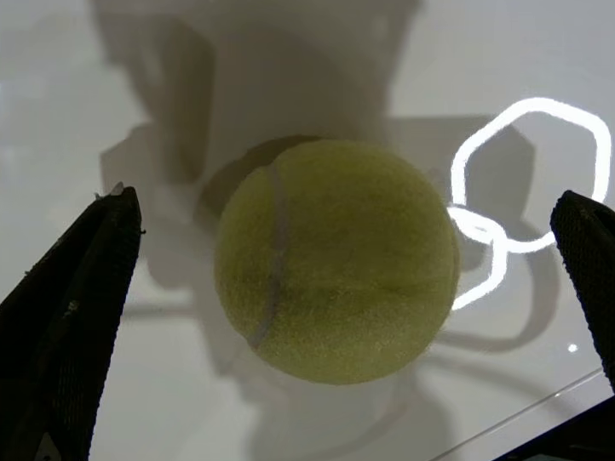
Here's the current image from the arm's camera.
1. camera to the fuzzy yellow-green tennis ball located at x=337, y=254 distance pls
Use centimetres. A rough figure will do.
That's 12 centimeters.
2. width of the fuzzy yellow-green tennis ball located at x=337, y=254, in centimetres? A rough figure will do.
Probably around 6 centimeters.
